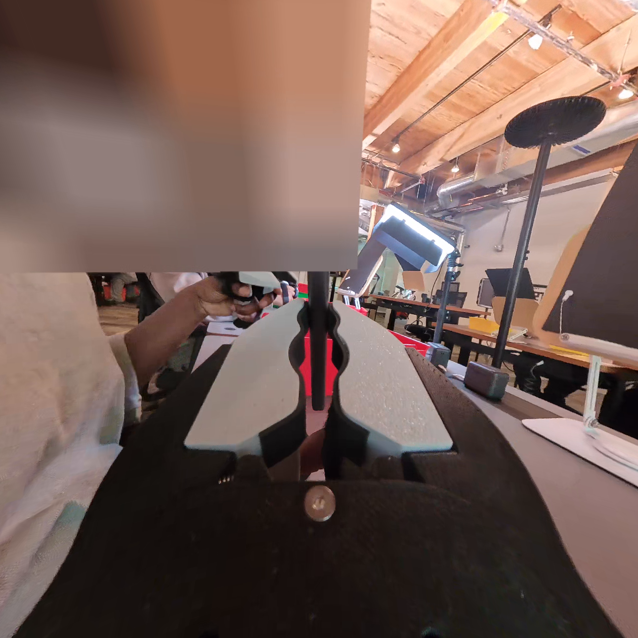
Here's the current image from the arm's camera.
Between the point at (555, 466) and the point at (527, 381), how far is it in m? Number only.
1.65

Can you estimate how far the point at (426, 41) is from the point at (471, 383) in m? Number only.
3.69

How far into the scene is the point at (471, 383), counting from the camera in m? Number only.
0.61

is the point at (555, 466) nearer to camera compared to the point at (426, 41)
yep

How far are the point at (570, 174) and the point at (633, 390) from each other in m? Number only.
4.16

